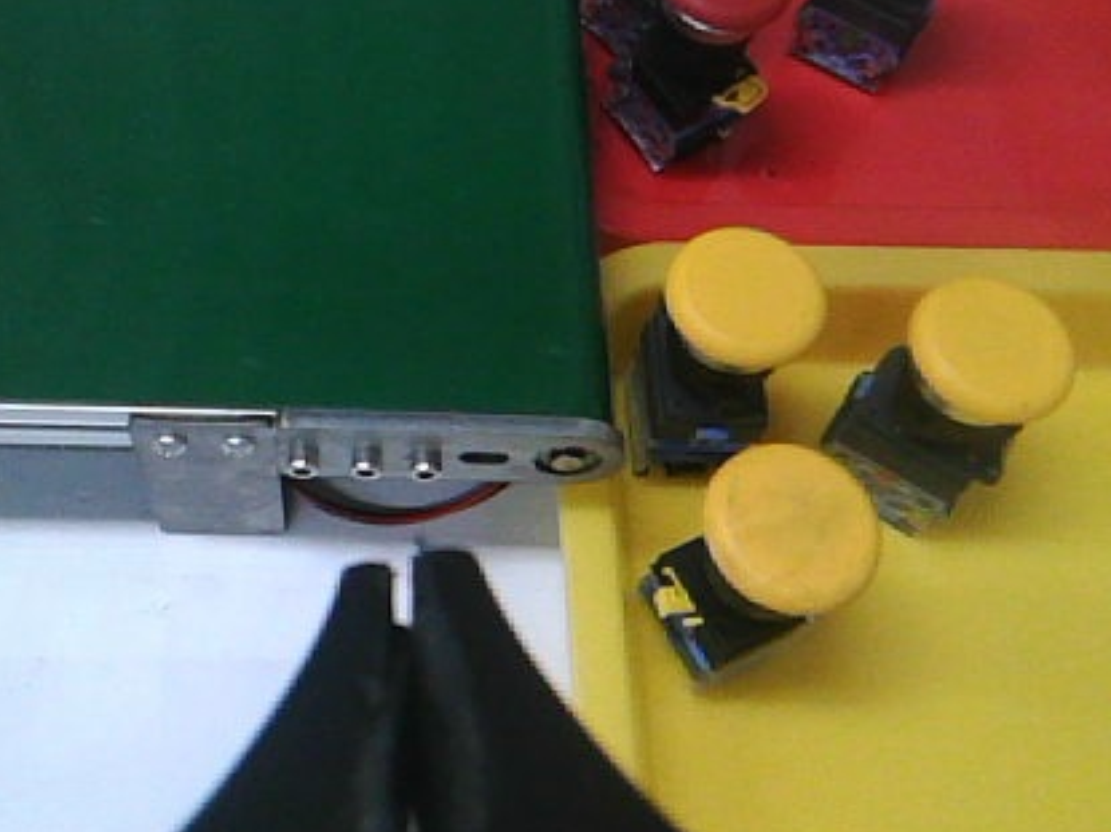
> Width across the yellow button at (991, 351), please. Give it in centimetres. Number only.
3.6
> What does the yellow cap at (742, 292) measure across? Give it in centimetres. Number only.
3.7
> How far from the camera would you say the yellow cap at (742, 292) is? Give it in centimetres. Number only.
31.1
